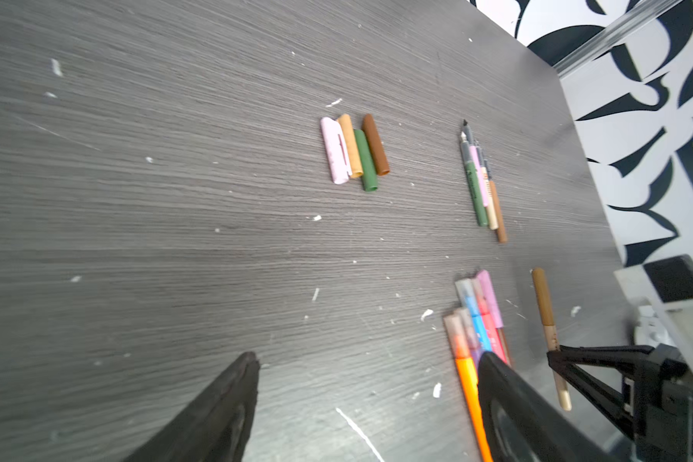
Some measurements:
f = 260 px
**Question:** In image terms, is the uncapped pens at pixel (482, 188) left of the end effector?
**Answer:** Nope.

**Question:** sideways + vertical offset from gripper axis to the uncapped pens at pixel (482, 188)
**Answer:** 15.7 centimetres to the right, 2.9 centimetres down.

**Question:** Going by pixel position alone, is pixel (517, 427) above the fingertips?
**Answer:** Nope.

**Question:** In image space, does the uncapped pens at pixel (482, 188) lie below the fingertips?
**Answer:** Nope.

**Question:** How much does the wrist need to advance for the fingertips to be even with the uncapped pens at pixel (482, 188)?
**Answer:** 25.8 centimetres.

